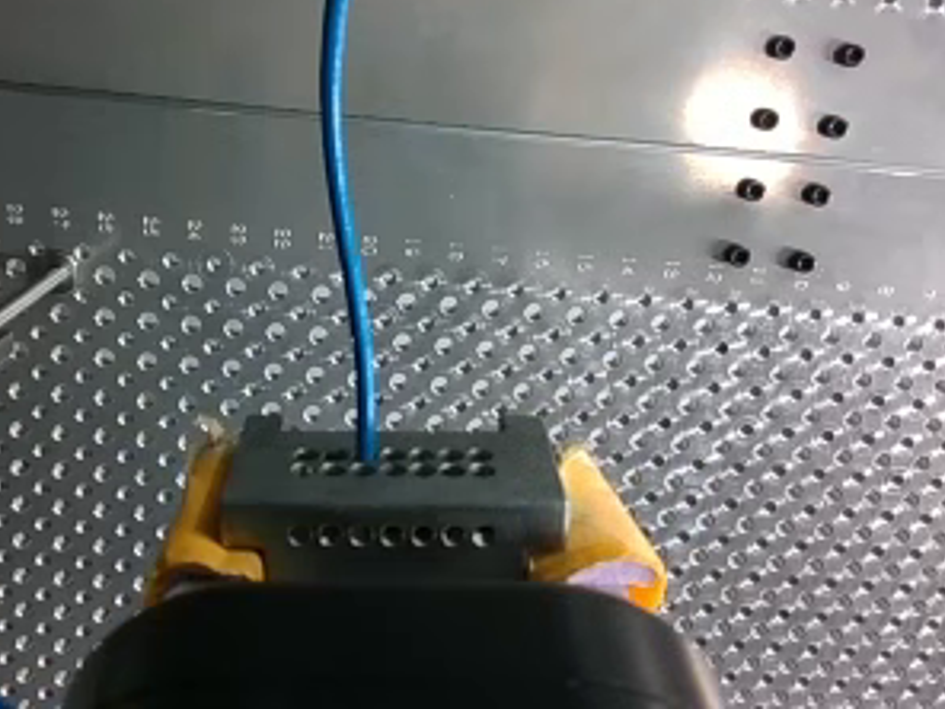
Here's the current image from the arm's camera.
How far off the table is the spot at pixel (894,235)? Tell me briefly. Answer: The spot at pixel (894,235) is 0.0 cm above the table.
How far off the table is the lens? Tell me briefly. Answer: The camera is 43.3 cm above the table.
